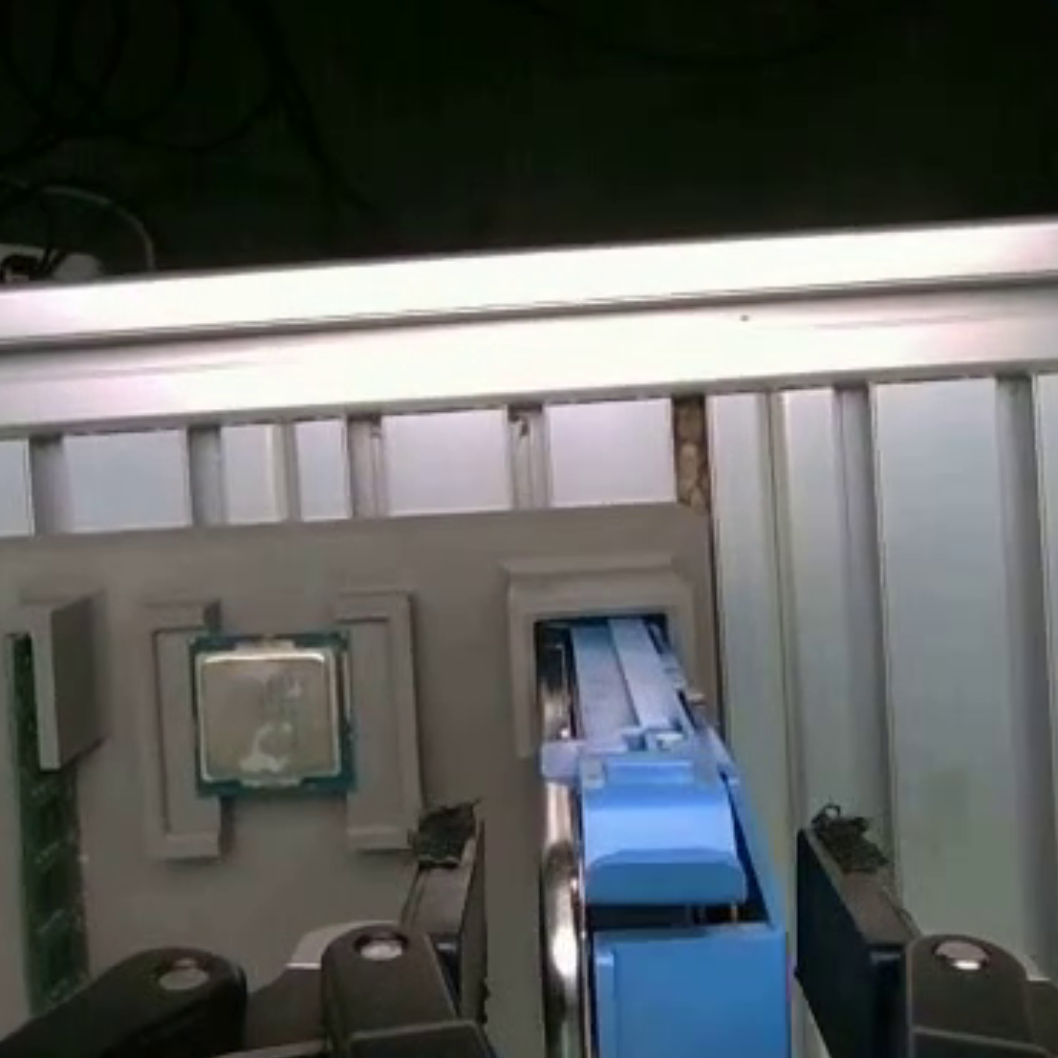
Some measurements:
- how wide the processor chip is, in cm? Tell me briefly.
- About 3.4 centimeters.
